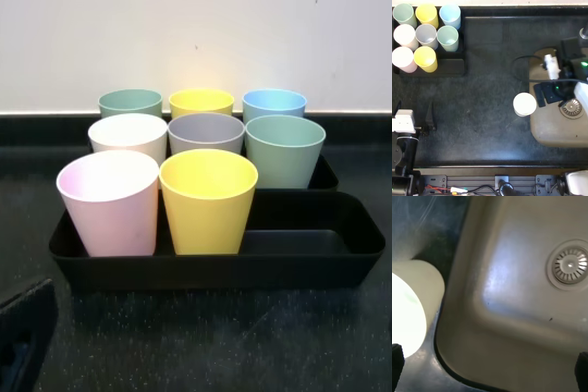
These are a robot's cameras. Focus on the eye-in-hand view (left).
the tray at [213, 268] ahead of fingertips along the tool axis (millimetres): 144
